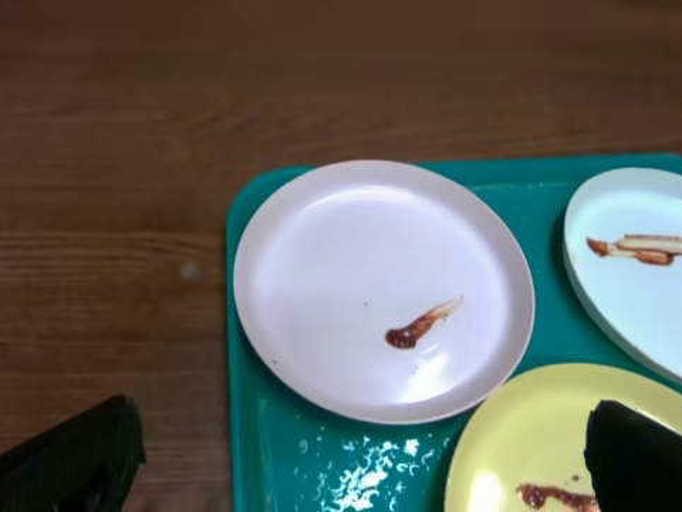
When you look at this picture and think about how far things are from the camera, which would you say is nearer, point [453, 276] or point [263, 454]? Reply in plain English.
It's point [263, 454].
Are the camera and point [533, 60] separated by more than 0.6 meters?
no
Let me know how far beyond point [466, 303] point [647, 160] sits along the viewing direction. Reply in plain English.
Just about 0.087 meters.
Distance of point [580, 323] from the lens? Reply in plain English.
Roughly 0.298 meters from the viewpoint.
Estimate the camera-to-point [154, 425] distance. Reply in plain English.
About 0.246 meters from the camera.
